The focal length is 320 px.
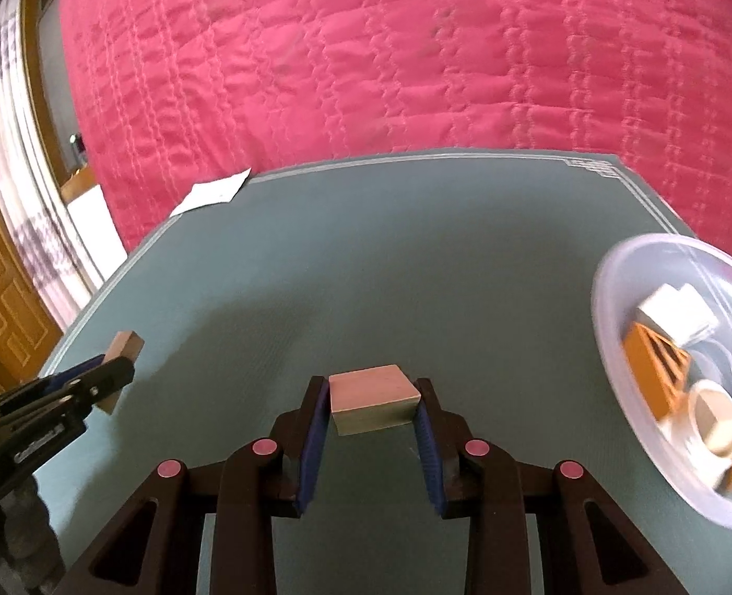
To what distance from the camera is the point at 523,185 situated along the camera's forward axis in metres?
0.331

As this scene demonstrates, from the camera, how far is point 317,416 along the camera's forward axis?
95 millimetres

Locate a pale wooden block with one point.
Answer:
(373,403)

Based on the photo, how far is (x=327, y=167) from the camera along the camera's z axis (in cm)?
48.0

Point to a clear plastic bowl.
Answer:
(657, 444)

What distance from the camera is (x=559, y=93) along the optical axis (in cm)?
34.8

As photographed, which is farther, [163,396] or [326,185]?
[326,185]

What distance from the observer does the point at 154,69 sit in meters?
0.427

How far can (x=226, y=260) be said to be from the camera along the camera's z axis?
32.5 centimetres

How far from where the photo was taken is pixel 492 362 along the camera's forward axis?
0.174 m

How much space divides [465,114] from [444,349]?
1.308 ft

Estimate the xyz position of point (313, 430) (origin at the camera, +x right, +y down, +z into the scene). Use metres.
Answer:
(-0.015, 0.038, 0.087)

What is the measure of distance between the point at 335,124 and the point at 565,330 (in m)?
0.458

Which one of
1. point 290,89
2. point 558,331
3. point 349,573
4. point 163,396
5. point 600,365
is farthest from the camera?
point 290,89

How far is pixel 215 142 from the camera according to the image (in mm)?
522

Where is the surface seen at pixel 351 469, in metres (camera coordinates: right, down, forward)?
(-0.008, 0.085, 0.144)

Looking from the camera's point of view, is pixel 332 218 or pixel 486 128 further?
pixel 486 128

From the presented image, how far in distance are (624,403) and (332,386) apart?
0.128 m

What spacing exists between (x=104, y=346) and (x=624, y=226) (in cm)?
56.2
